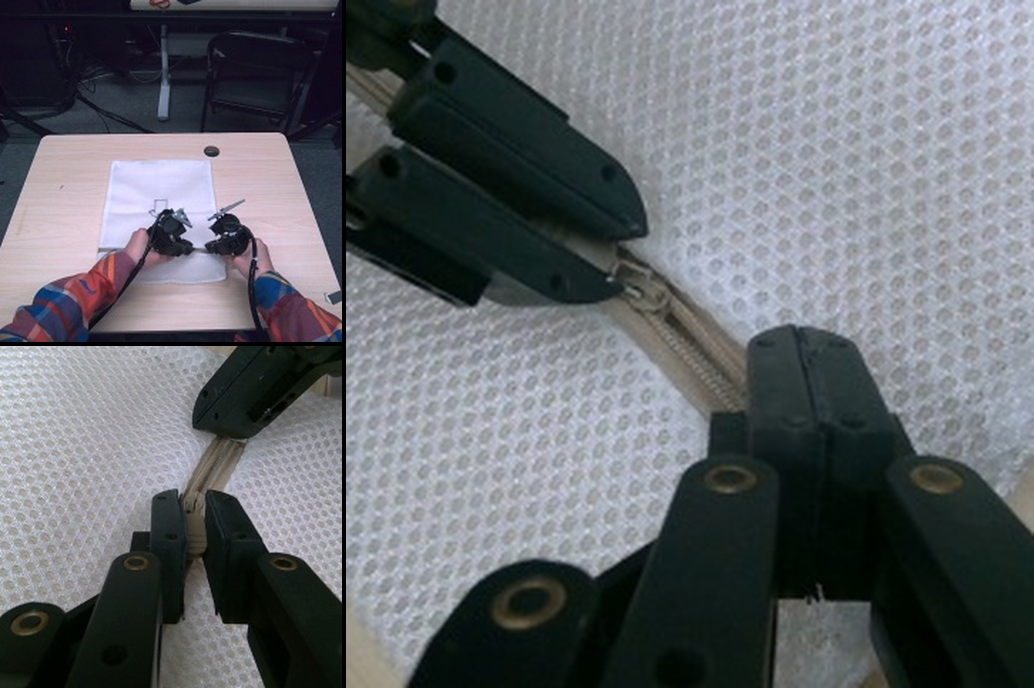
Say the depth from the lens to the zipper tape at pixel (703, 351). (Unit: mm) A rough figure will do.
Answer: 117 millimetres
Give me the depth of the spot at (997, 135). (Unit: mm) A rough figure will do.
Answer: 109 millimetres
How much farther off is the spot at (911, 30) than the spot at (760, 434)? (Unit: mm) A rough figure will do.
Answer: 48 millimetres
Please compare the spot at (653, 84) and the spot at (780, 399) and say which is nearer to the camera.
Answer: the spot at (780, 399)
